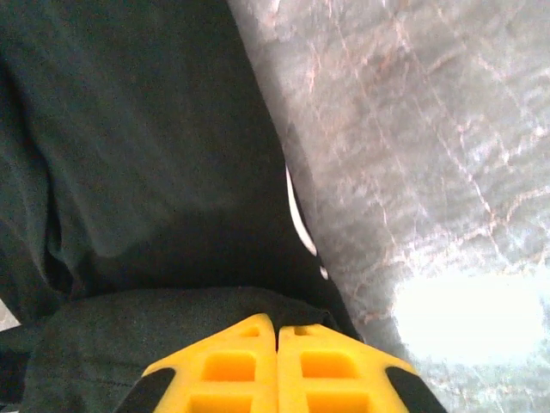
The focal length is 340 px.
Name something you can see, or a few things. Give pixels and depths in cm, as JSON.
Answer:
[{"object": "t-shirt", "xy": [155, 156], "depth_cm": 13.2}]

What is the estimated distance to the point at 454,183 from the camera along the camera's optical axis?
11.3cm

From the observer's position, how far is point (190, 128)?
0.123 metres

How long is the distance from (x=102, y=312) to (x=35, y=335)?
0.051 meters

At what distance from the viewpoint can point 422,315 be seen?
0.435 ft

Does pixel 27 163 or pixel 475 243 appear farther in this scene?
pixel 27 163

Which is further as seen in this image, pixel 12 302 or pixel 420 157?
pixel 12 302

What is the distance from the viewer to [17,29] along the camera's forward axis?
5.50 inches

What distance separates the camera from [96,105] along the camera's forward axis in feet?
0.447

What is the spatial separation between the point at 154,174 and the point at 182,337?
0.064m

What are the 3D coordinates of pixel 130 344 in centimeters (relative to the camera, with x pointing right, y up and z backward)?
(-5.8, -5.5, -13.1)

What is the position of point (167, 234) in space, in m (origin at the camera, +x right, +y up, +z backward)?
(-0.047, -0.013, -0.142)

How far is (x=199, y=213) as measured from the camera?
0.133 m

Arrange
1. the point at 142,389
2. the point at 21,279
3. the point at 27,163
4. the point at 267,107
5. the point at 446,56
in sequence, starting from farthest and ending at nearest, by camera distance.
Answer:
the point at 21,279
the point at 27,163
the point at 267,107
the point at 446,56
the point at 142,389

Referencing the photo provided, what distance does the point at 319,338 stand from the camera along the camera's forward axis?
7.5cm

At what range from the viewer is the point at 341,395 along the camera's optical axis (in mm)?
58
